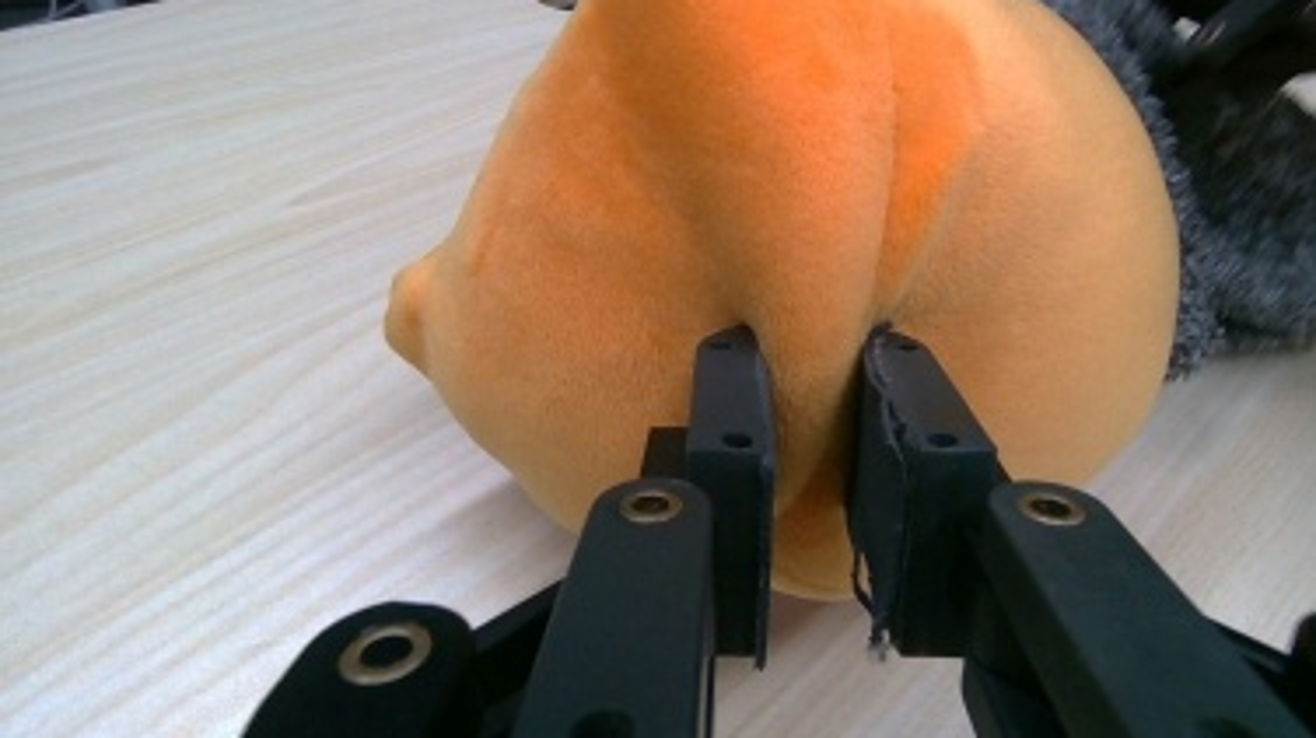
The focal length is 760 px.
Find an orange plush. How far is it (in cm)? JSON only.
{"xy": [820, 152], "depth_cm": 11.0}
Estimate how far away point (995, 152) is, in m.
0.10
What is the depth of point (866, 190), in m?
0.11
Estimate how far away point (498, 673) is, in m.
0.07
